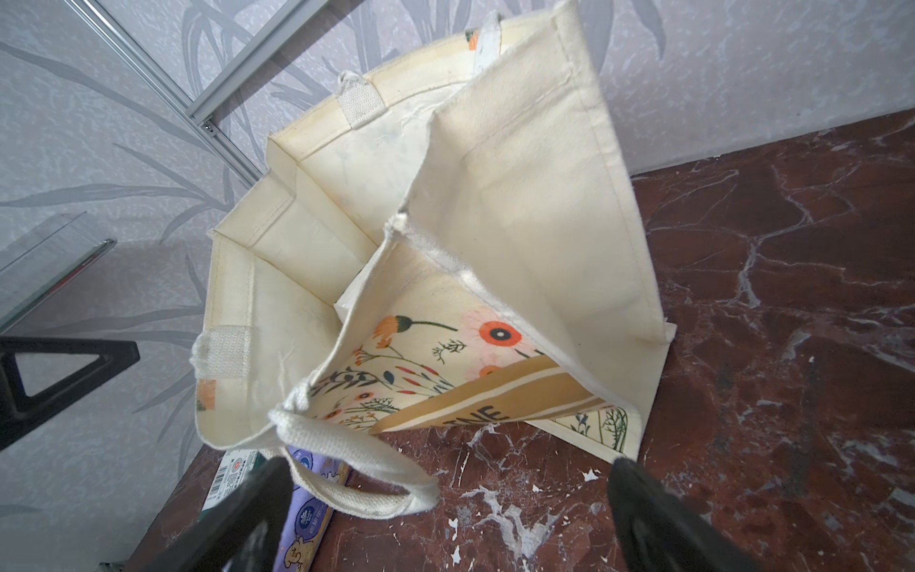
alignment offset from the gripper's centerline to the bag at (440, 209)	0.4 centimeters to the left and 5.4 centimeters up.
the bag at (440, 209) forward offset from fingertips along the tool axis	7.5 centimeters.
